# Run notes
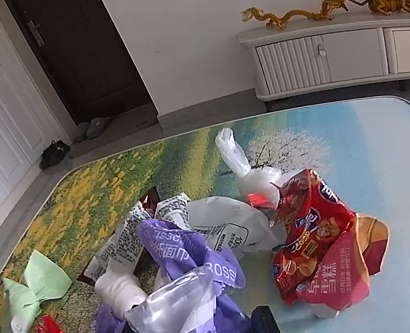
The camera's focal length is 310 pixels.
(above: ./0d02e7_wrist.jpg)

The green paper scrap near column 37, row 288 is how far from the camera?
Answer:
257 mm
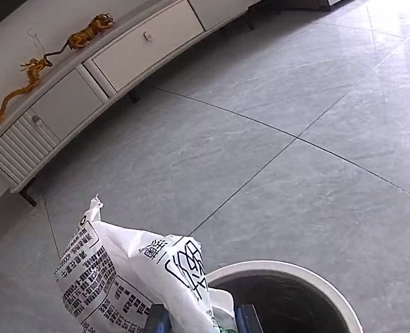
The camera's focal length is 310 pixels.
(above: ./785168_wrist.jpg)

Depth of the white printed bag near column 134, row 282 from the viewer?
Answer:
114 mm
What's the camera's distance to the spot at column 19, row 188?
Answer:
1283 mm
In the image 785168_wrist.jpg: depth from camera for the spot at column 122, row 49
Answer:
1354 mm
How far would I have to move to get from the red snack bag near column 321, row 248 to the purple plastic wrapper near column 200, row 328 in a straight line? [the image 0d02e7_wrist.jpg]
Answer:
131 mm
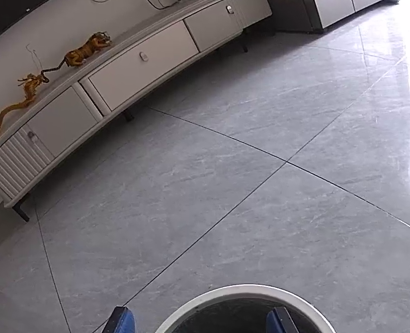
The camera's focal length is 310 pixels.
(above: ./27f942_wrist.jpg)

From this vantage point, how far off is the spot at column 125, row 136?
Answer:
1496 mm
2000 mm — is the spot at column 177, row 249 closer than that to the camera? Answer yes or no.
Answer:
Yes
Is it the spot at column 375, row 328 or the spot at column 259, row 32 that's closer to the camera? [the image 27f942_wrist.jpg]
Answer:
The spot at column 375, row 328
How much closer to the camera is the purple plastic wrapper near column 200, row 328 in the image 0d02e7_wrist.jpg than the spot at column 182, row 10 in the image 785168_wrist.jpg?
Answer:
1337 mm
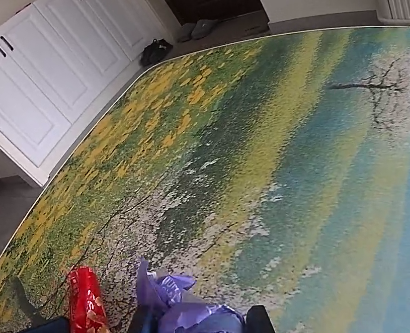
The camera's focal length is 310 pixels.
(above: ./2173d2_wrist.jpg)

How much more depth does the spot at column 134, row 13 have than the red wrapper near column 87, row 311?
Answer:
2109 mm
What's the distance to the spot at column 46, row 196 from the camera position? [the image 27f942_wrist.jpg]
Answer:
1415 mm
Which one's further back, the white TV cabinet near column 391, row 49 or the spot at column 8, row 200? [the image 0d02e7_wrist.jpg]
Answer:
The spot at column 8, row 200
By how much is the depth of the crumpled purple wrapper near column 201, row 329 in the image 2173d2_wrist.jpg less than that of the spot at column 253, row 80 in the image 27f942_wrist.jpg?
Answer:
1324 mm
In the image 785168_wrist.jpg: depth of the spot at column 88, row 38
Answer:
1373 mm
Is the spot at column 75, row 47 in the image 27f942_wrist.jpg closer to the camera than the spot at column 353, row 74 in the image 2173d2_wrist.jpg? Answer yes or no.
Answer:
No
